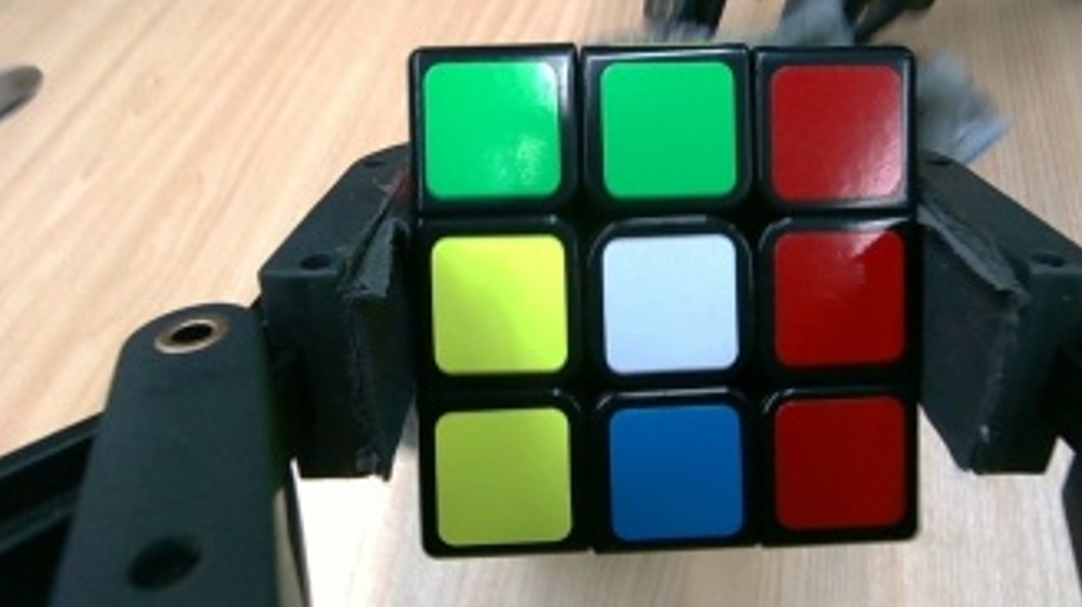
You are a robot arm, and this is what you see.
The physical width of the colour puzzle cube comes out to 2.3 inches.
